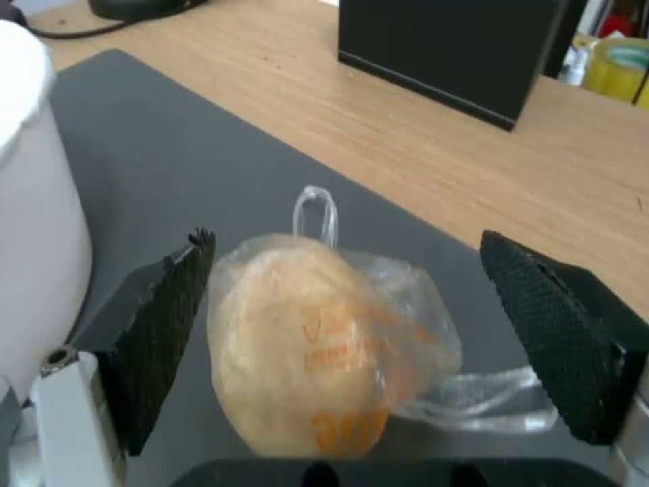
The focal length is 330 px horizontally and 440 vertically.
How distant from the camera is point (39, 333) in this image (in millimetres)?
163

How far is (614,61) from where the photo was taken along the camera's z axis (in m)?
0.54

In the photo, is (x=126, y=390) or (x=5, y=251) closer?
(x=126, y=390)

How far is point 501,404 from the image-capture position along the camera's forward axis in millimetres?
163

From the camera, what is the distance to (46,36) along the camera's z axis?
0.41m

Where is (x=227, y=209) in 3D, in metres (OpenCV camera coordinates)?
(-0.072, -0.019, 0.239)

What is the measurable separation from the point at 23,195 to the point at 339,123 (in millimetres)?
222

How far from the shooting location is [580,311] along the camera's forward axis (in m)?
0.08

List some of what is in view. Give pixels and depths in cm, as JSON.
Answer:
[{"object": "small black box", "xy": [453, 53], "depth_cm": 31.2}, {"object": "tape roll", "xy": [619, 63], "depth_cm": 53.5}]

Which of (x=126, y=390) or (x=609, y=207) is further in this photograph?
(x=609, y=207)

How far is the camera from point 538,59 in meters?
0.27

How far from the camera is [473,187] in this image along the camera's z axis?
25.1 centimetres

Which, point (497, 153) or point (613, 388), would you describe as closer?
point (613, 388)

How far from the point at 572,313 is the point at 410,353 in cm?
5.9

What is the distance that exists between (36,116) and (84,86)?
24.4 centimetres

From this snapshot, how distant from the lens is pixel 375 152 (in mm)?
274

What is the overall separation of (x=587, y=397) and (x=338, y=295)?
74 mm

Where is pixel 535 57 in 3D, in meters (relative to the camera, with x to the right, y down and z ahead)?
(0.175, -0.116, 0.273)
